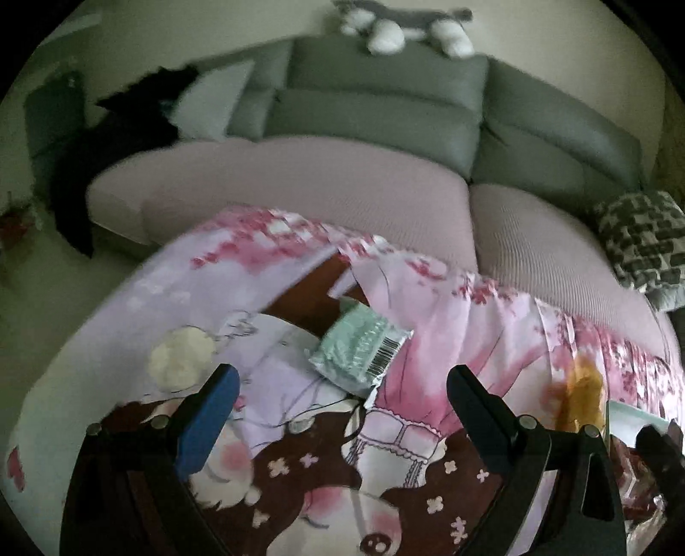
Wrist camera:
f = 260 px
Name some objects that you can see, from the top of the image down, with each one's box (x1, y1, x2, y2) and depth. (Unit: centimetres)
1. gray sofa: [89, 35, 679, 362], 69.6 cm
2. light gray pillow: [169, 60, 254, 142], 77.1 cm
3. green snack packet: [309, 298, 413, 405], 17.6 cm

